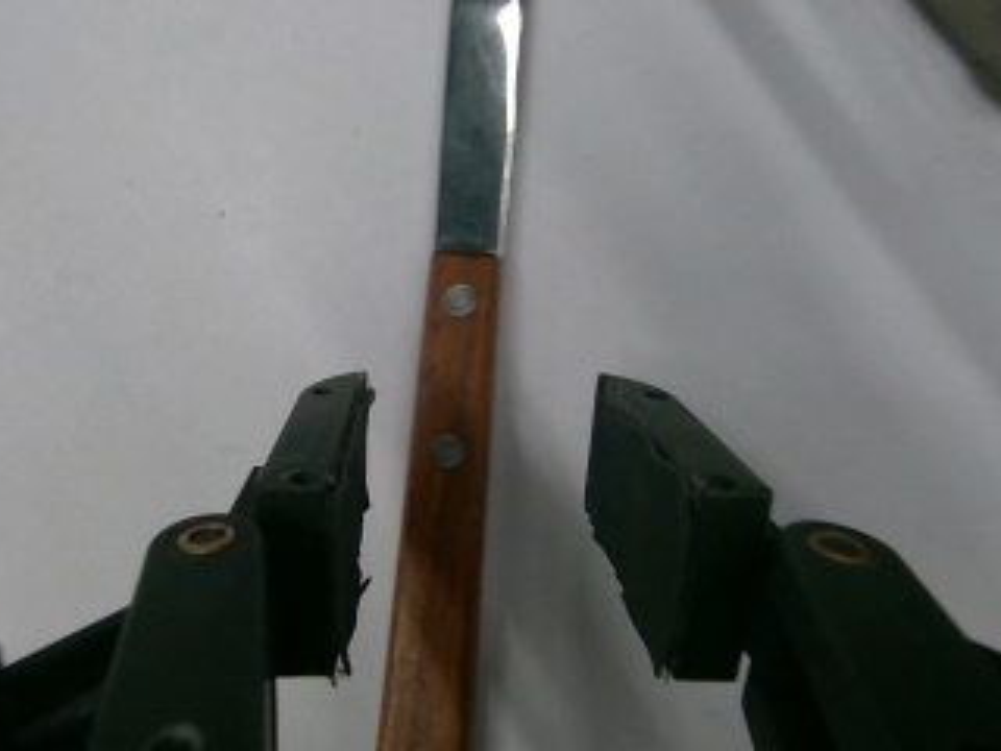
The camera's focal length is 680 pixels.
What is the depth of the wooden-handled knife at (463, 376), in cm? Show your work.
Physical size: about 1.3 cm
Edge pixels: (419, 372), (493, 379)
Size in pixels = sqrt((493 - 419)^2 + (379 - 372)^2) = 74 px
Depth = focal length * physical size / size in pixels = 680 * 1.3 / 74 = 11.9 cm
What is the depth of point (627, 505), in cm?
8.4
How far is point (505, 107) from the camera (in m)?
0.13
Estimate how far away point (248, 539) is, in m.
0.07
